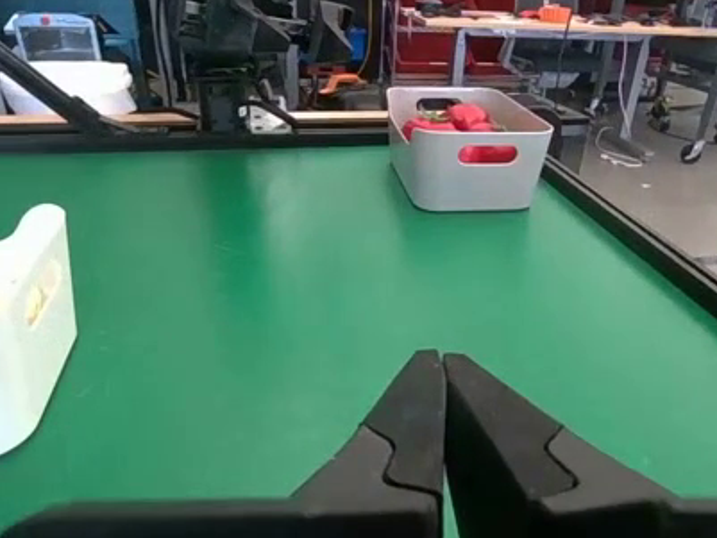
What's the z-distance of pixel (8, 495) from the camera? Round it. about 27 centimeters
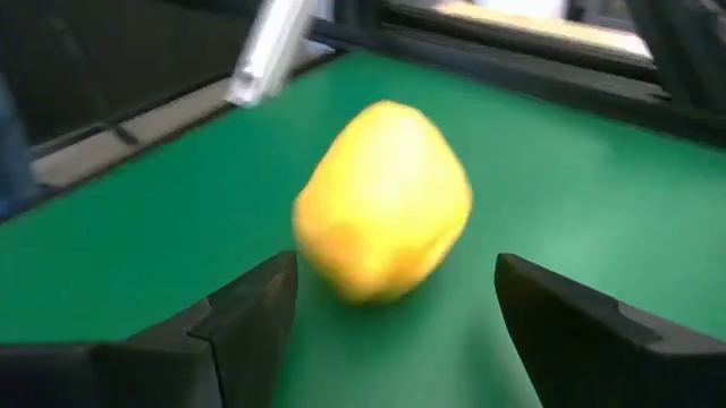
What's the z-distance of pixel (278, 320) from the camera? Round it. about 9 centimeters
